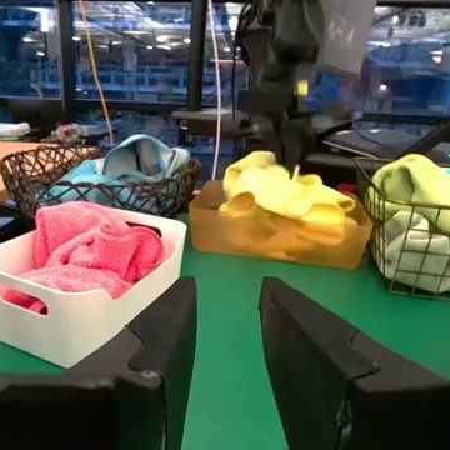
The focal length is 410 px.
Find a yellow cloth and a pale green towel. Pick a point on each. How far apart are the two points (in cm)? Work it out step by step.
Yellow cloth: at (289, 210), depth ≈ 54.0 cm
Pale green towel: at (411, 180), depth ≈ 50.6 cm
Offset in the image plane ≈ 15.1 cm
Depth offset = 54.0 − 50.6 = 3.4 cm
Distance = √(offset in the image plane² + depth offset²) = √(15.1² + 3.4²) = 15.5 cm
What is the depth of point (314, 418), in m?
0.075
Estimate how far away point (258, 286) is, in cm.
50.7
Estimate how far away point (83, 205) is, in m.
0.445
